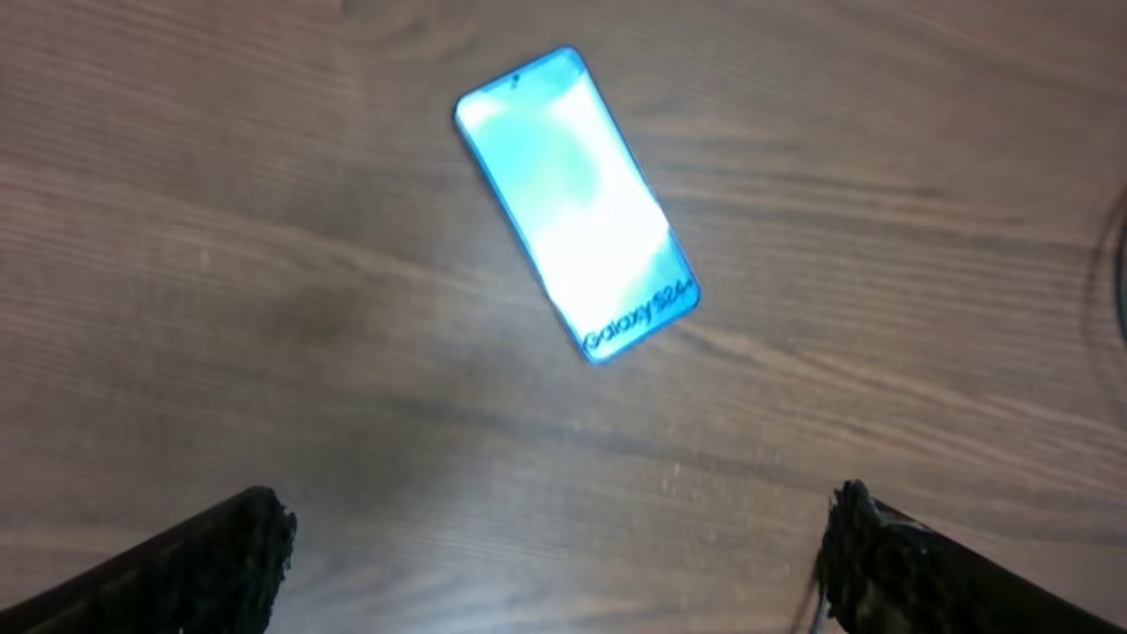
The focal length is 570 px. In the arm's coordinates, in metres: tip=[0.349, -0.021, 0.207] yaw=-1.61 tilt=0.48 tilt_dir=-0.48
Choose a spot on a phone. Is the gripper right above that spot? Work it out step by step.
Phone: at (534, 120)
Spot straight below the gripper: (475, 370)
Error right in the picture ≈ 0.029 m
Error up in the picture ≈ 0.131 m
Picture right, in the arm's axes = (cos(yaw), sin(yaw)) = (cos(-1.61), sin(-1.61)) = (-0.039, -0.999)
Picture up, in the arm's axes = (-sin(yaw), cos(yaw)) = (0.999, -0.039)
Move = error right × picture right + error up × picture up = 0.029 × (-0.039, -0.999) + 0.131 × (0.999, -0.039) = (0.130, -0.034) m
Target = tip + move = (0.349, -0.021) + (0.130, -0.034) = (0.479, -0.055) m
Length of the move = √(0.130² + (-0.034)²) = 0.134 m
Lined up (within 0.02 m)? 0.134 ≥ 0.02, so no
